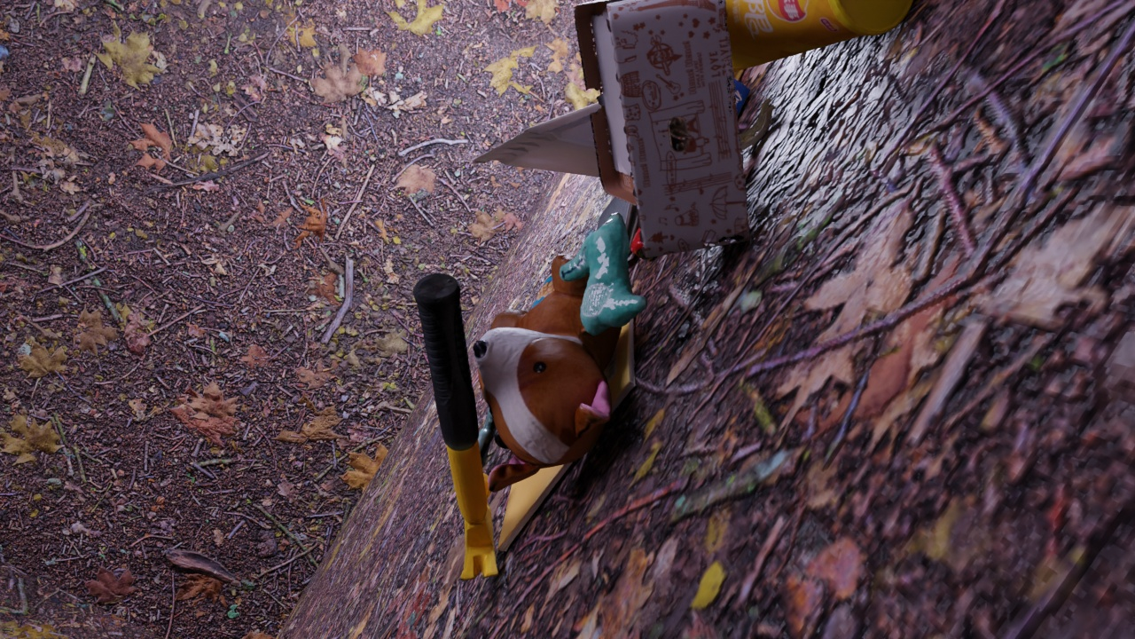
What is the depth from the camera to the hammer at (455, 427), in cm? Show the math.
Edges: (433, 273), (476, 576)
Real size parallel to the image plane ~ 24.1 cm
Apparent size = sqrt((476 - 433)**2 + (576 - 273)**2) = 306 px
Focal length ~ 810 px
Depth = focal length * real size / apparent size = 810 * 24.1 / 306 = 63.8 cm
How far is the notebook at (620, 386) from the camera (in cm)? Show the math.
Edges: (633, 348), (497, 547)
Real size parallel to the image plane ~ 21.8 cm
Apparent size = sqrt((633 - 497)**2 + (547 - 348)**2) = 241 px
Depth = focal length * real size / apparent size = 810 * 21.8 / 241 = 73.3 cm
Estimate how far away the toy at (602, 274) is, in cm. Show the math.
Edges: (589, 233), (618, 328)
Real size parallel to the image plane ~ 7.2 cm
Apparent size = sqrt((618 - 589)**2 + (328 - 233)**2) = 99 px
Depth = focal length * real size / apparent size = 810 * 7.2 / 99 = 58.9 cm
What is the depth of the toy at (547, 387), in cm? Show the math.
Edges: (556, 257), (580, 458)
Real size parallel to the image plane ~ 15.9 cm
Apparent size = sqrt((580 - 556)**2 + (458 - 257)**2) = 202 px
Depth = focal length * real size / apparent size = 810 * 15.9 / 202 = 63.8 cm
